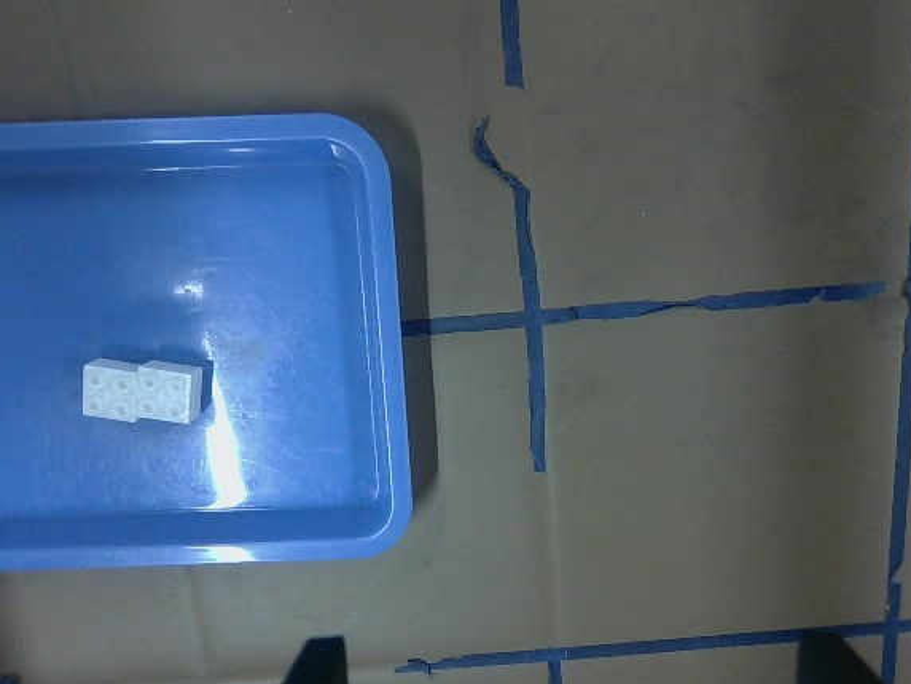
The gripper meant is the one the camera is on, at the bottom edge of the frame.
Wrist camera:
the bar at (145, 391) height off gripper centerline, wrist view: up by 2.6 centimetres
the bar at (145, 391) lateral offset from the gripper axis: left by 23.4 centimetres
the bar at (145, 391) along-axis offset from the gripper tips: 28.8 centimetres
